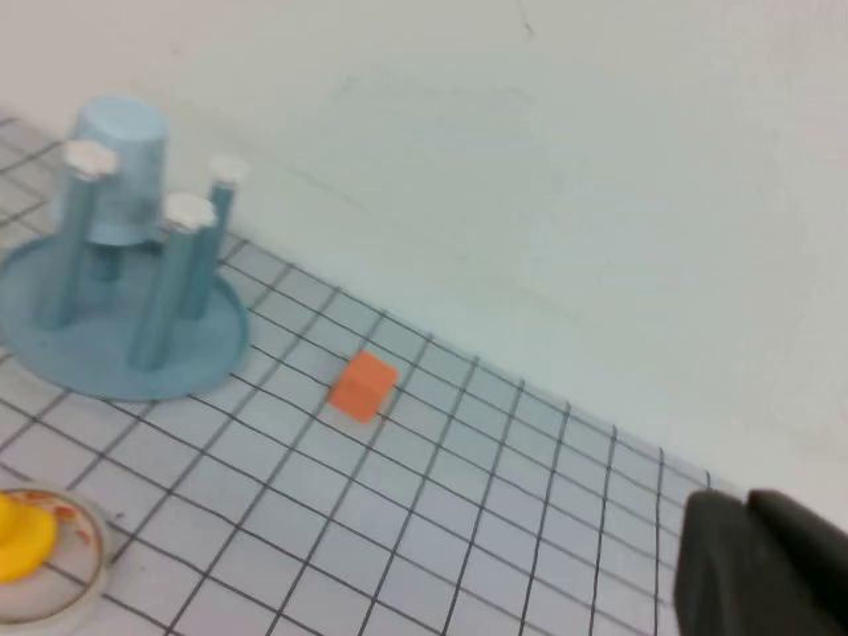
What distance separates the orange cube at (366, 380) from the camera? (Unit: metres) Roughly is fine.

0.62 metres

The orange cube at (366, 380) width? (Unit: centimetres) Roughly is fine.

4 centimetres

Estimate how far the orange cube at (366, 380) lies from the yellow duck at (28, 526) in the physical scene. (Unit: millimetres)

263 millimetres

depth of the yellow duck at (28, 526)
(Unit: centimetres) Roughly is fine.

42 centimetres

